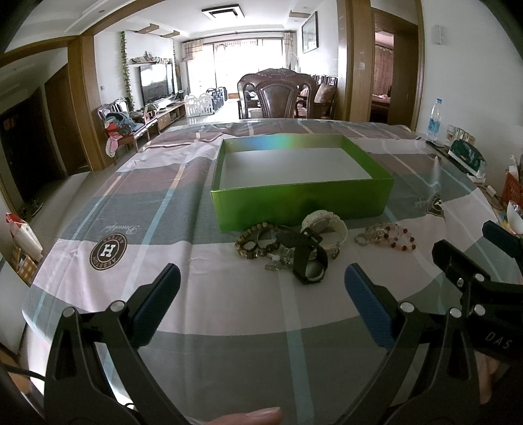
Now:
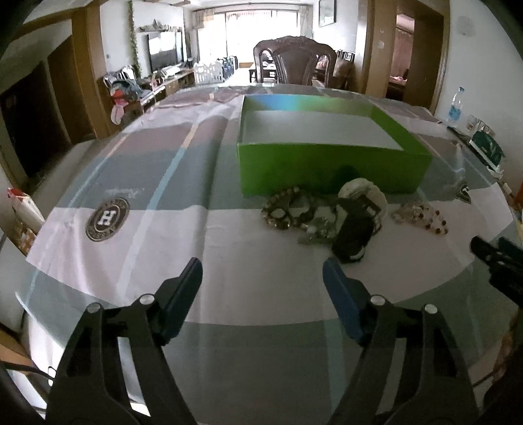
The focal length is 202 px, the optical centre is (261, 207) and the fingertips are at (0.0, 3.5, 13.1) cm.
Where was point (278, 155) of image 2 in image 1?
[249, 196]
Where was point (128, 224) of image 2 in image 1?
[126, 256]
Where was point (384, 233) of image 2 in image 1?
[345, 256]
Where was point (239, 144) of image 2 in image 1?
[213, 191]
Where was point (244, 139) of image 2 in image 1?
[222, 182]
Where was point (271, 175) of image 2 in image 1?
[244, 212]
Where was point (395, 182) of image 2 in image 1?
[360, 207]
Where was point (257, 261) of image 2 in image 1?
[231, 285]
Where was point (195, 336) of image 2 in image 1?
[181, 344]
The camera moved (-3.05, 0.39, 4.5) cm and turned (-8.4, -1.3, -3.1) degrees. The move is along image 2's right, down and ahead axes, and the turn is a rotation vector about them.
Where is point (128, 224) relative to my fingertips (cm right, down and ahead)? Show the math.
Same point in image 1: (126, 256)
Lens distortion: too large to triangulate
Depth by eye ≈ 22.3 cm
Right of the camera ≈ -17.6 cm
Down from the camera ≈ 2.2 cm
Offset = (right, down, depth) - fingertips = (-17.6, 2.2, 22.3) - (0.0, 3.5, 13.1) = (-17.6, -1.3, 9.2) cm
Is that point where the fingertips would close? no
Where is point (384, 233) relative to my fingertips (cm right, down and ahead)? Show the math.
Same point in image 1: (345, 256)
Lens distortion: too large to triangulate
Depth by eye ≈ 21.1 cm
Right of the camera ≈ 14.9 cm
Down from the camera ≈ 3.1 cm
Offset = (right, down, depth) - fingertips = (14.9, 3.1, 21.1) - (0.0, 3.5, 13.1) = (14.9, -0.4, 8.0) cm
Is that point where the fingertips would close? no
